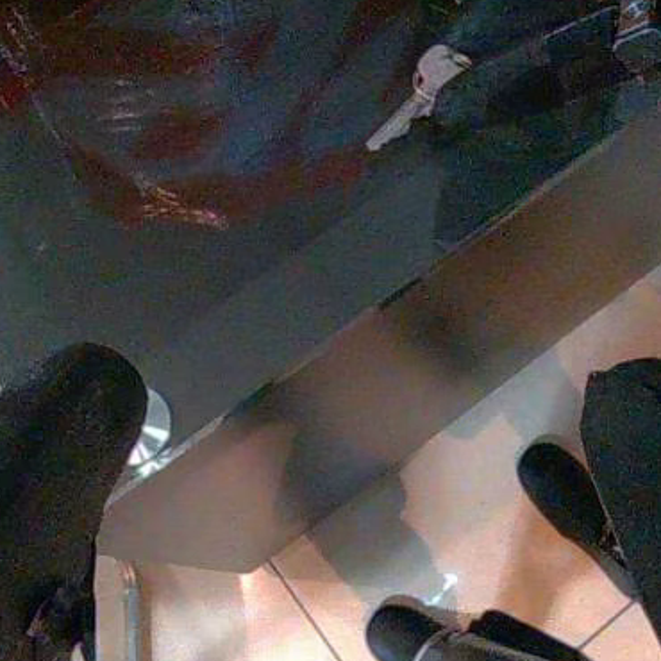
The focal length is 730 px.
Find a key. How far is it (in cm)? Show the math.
Position in the image: (438, 63)
Edges: (370, 150), (454, 51)
Apparent size = √((454 − 370)² + (150 − 51)²) = 130 px
Physical size ≈ 4.9 cm
Distance = focal length × physical size / apparent size = 730 × 4.9 / 130 = 27.5 cm
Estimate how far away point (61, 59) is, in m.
0.334
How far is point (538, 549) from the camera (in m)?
0.761
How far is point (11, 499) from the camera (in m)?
0.068
